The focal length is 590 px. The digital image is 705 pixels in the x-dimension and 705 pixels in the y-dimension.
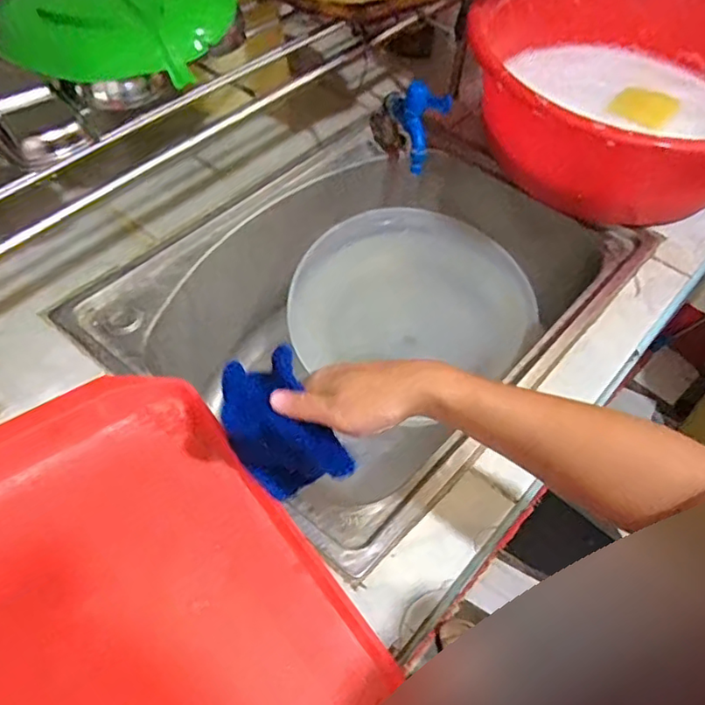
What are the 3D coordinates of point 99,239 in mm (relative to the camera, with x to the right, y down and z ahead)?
(-305, -131, 747)

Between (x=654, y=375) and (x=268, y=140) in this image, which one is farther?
(x=654, y=375)

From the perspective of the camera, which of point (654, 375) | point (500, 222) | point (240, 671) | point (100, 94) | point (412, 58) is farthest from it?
point (654, 375)

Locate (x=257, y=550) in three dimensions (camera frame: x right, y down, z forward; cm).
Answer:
(-8.2, 17.4, 49.3)

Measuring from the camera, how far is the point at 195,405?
22.80 inches

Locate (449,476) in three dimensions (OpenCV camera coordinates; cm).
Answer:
(9.3, 12.0, 54.9)

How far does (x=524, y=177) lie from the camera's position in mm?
813

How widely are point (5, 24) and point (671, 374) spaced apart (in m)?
1.628

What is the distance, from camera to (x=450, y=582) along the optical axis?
479mm

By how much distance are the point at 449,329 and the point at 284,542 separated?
0.483 metres

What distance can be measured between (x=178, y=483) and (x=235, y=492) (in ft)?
0.178

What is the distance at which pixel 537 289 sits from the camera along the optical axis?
844mm

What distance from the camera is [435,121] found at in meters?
0.891

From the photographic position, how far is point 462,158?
0.880m

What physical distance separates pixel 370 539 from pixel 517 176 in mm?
548

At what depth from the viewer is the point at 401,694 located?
0.414 meters

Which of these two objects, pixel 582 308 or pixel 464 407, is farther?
pixel 582 308

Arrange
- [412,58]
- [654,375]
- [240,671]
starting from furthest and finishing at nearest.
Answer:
[654,375]
[412,58]
[240,671]

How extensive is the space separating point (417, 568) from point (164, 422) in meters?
0.279

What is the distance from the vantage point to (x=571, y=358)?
0.644 metres

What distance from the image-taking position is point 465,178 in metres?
0.891

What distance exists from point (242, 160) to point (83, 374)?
1.272ft

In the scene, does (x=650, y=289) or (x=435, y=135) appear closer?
(x=650, y=289)
